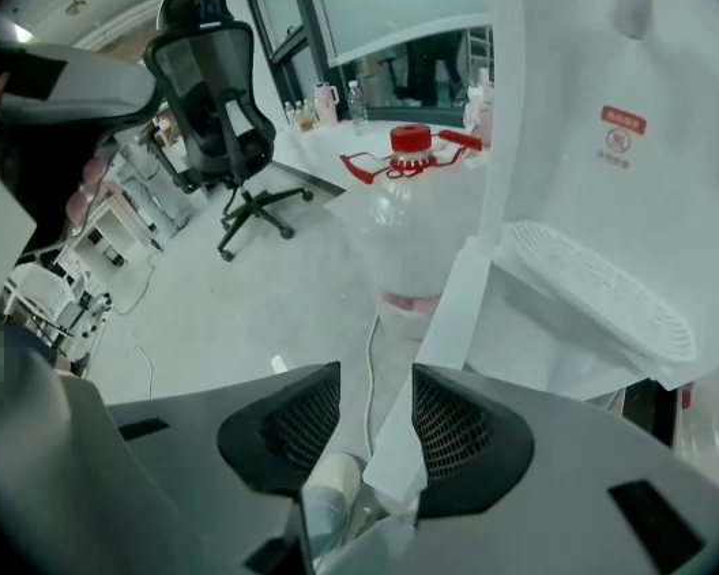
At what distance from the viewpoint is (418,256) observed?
0.316 metres

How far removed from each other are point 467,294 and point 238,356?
30.73 inches

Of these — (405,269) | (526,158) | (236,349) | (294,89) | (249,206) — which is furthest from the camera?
(294,89)

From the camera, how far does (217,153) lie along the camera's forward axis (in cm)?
67.2

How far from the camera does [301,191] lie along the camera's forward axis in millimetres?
1203

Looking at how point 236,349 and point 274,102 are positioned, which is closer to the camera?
point 236,349

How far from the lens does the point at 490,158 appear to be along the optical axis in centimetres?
14.4

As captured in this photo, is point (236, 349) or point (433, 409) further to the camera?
point (236, 349)

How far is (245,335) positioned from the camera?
2.422 ft

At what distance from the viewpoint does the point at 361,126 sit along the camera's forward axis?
2.285ft

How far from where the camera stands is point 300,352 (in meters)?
0.651

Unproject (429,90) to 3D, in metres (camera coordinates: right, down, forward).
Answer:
(0.328, -0.948, 0.700)

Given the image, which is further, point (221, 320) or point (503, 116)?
point (221, 320)

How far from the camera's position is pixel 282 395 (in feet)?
0.250

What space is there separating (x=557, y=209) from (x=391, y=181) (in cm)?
21.7

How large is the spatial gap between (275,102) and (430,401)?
7.751 ft

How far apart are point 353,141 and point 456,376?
37.11 inches

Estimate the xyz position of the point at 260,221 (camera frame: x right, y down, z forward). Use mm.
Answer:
(-642, -415, 1221)

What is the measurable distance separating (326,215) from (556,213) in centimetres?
106.1

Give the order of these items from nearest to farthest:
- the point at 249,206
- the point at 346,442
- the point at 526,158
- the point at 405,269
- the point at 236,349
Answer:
the point at 526,158 → the point at 405,269 → the point at 346,442 → the point at 236,349 → the point at 249,206

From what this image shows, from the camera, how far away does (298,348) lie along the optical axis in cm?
65.9

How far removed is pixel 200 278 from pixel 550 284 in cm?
140.1

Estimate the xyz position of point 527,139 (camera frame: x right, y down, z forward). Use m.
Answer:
(0.137, -0.119, 0.111)
